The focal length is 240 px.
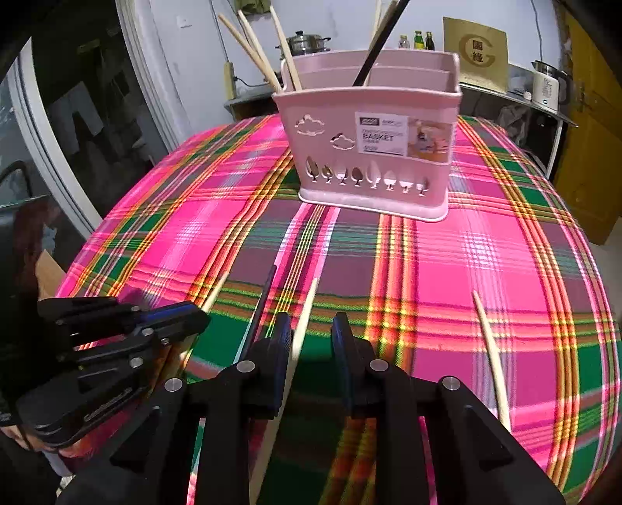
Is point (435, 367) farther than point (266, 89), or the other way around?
point (266, 89)

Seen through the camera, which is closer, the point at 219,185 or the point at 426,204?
the point at 426,204

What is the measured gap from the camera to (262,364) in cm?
8.0

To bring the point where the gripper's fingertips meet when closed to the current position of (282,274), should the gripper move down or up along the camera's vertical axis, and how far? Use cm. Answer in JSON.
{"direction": "up", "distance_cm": 2.6}

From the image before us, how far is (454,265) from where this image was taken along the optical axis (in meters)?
0.150

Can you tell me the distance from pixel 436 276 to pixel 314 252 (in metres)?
0.093

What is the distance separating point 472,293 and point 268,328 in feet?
0.455

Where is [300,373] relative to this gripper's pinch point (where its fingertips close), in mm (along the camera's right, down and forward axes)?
(-6, 28, -4)

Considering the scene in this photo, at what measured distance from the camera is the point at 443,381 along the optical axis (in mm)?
65

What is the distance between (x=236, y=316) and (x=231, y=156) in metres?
0.301

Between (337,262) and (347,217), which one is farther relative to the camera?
(347,217)

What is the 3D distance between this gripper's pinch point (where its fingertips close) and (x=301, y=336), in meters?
0.016

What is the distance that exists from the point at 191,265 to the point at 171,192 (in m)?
0.202

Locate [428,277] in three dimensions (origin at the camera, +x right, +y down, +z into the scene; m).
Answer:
(0.081, 0.011, 0.149)

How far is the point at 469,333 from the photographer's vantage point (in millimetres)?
117

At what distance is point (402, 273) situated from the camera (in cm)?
15.6

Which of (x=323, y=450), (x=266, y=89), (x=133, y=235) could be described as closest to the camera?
(x=323, y=450)

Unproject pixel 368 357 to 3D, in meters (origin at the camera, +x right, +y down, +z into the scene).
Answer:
(0.023, 0.038, 0.086)

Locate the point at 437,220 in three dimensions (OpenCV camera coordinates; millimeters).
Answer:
(108, -34, 180)

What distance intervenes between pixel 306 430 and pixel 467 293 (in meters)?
0.131

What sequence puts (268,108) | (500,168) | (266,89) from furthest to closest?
(268,108) > (266,89) > (500,168)

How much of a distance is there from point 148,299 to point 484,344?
0.881ft

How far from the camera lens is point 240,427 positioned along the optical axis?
0.051m

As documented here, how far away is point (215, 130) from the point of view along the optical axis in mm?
529

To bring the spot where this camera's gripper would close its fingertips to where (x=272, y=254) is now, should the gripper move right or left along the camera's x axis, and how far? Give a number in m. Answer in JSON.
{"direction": "left", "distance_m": 0.031}

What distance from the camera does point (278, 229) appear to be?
0.208 metres

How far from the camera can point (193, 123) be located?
0.945m
